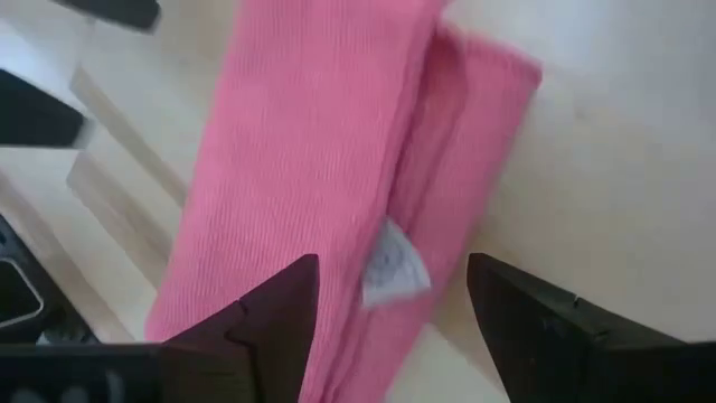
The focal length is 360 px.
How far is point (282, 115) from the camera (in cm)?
13.5
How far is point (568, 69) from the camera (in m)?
0.11
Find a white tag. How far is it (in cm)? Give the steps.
Position in the image: (392, 266)
Endpoints: (379, 227), (398, 300)
Apparent size = sqrt((398 - 379)**2 + (300 - 227)**2) = 75 px
Real size ~ 2.5 cm
Depth = focal length * real size / apparent size = 360 * 2.5 / 75 = 12.0 cm
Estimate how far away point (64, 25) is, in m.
0.19
